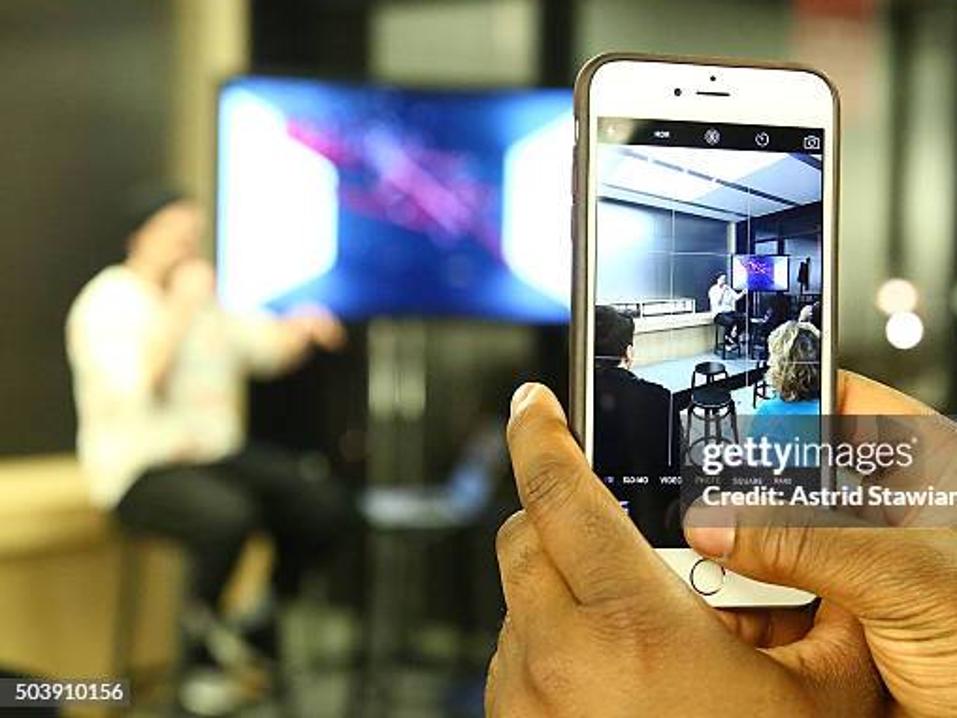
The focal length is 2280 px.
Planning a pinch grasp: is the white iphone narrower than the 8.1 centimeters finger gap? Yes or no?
yes
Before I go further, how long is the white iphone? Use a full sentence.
The estimate for the length of the white iphone is 13.0 centimeters.
